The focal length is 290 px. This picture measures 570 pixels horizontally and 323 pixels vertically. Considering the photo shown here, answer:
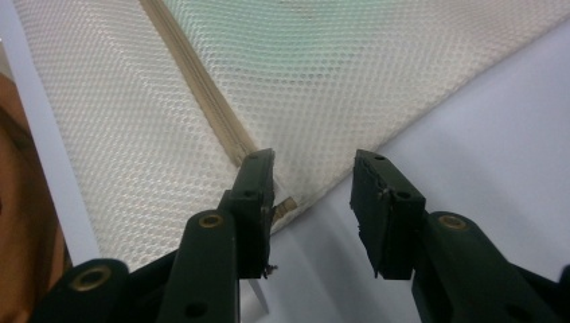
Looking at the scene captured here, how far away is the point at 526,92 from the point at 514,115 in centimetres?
1.6

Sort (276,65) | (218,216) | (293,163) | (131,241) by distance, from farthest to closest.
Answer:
(276,65) → (293,163) → (131,241) → (218,216)

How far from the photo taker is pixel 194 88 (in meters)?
0.166

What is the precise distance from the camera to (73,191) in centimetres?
15.4

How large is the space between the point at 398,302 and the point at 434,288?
2.89 inches

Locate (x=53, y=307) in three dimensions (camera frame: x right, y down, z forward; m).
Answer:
(-0.038, 0.024, 0.048)

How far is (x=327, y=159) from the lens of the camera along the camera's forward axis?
14.5cm

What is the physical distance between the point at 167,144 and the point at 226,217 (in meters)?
0.100

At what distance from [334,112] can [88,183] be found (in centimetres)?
13.4

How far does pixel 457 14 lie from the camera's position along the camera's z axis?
0.564ft

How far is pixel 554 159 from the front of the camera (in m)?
0.142

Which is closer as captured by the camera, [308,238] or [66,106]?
[308,238]

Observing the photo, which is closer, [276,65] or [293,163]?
[293,163]

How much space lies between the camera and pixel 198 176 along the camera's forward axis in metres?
0.147

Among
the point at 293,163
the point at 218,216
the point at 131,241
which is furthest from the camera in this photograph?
the point at 293,163

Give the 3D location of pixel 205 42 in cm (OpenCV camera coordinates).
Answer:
(-4.7, -7.0, 17.3)

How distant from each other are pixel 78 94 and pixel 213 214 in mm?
154

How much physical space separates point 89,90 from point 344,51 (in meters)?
0.152

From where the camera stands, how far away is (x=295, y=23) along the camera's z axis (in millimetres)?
180

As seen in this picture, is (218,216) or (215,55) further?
(215,55)

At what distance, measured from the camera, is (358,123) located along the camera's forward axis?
0.498ft

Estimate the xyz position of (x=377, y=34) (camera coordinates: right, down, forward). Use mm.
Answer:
(54, -74, 169)

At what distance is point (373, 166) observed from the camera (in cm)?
9.0
